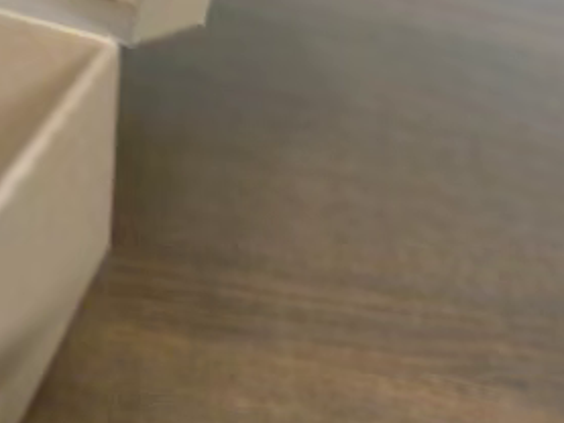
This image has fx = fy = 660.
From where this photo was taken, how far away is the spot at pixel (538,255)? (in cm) 32.8
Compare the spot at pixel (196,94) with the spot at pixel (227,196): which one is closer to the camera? spot at pixel (227,196)
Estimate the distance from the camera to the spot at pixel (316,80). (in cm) 39.1
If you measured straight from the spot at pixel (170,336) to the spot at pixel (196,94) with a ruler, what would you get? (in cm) 15.4
